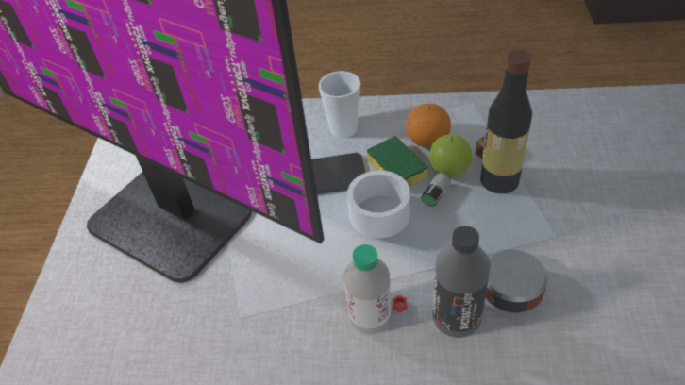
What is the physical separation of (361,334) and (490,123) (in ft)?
1.13

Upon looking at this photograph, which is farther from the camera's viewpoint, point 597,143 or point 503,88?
point 597,143

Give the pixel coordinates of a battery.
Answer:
[436, 190]

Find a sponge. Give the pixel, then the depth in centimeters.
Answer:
(397, 160), 99.1 centimeters

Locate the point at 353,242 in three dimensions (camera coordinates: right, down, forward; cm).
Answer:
(1.6, 7.4, 91.9)

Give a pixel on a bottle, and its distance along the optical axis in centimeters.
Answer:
[508,128], 86.4 centimeters

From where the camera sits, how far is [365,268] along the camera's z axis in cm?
72.9

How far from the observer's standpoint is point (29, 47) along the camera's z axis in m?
0.83

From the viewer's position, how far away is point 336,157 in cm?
103.2

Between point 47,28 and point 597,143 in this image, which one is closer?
point 47,28

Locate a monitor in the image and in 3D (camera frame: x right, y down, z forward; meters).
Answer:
(158, 91), at (-0.211, -0.116, 0.719)

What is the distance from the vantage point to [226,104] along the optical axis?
2.153 feet

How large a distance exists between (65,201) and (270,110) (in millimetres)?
1507

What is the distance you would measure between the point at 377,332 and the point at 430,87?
4.788 feet

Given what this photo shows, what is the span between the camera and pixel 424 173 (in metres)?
0.98

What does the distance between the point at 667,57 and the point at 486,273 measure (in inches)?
71.40

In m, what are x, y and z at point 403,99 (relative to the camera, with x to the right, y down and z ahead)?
(0.110, -0.167, 1.132)

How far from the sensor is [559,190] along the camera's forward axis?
0.96m

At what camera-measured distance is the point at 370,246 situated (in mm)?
741

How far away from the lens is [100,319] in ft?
2.84
